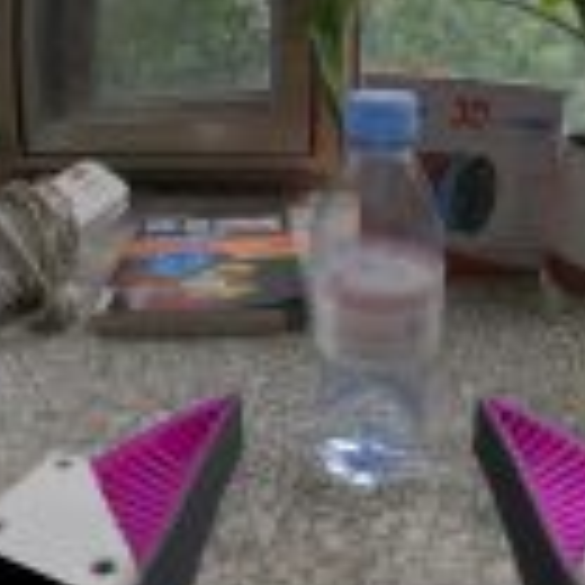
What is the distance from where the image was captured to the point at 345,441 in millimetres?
256

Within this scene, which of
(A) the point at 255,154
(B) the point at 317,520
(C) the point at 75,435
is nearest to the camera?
(B) the point at 317,520

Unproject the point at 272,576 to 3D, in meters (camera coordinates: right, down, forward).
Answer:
(-0.015, 0.148, 0.223)

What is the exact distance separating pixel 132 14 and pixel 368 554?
32.39 inches

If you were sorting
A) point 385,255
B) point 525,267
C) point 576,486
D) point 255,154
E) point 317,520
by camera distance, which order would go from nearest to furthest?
point 576,486
point 385,255
point 317,520
point 525,267
point 255,154

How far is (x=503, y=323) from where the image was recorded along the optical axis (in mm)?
426

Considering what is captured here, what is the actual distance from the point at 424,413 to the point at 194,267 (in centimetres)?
30.9

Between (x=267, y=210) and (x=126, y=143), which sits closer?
(x=267, y=210)

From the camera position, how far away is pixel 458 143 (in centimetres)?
44.9

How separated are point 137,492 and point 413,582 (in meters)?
0.175

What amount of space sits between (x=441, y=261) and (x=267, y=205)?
0.470 metres

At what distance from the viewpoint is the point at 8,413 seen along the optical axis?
1.052 ft

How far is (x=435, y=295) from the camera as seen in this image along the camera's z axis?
0.216 m

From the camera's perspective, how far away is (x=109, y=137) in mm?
750

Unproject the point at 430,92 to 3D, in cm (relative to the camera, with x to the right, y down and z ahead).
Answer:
(13.0, -19.0, 43.0)

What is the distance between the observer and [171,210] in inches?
28.30

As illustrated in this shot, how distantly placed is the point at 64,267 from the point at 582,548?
1.617ft

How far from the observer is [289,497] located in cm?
27.2

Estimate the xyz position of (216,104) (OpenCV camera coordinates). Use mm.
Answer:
(-131, -303, 761)

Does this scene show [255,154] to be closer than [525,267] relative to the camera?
No

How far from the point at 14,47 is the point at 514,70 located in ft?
2.905

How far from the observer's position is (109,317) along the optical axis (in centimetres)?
41.8

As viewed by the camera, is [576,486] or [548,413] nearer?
[576,486]
